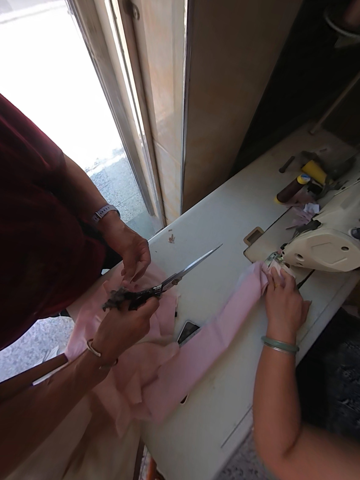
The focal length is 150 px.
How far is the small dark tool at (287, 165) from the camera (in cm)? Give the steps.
Opposite edges: (295, 156), (279, 172)
Real size parallel to the image plane ≈ 8.2 cm
Apparent size = √((295 − 279)² + (172 − 156)²) = 23 px
Depth = focal length × real size / apparent size = 150 × 8.2 / 23 = 53.5 cm
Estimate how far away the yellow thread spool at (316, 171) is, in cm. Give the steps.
Opposite edges: (305, 164), (331, 182)
Real size parallel to the image plane ≈ 11.2 cm
Apparent size = √((331 − 305)² + (182 − 164)²) = 32 px
Depth = focal length × real size / apparent size = 150 × 11.2 / 32 = 52.5 cm
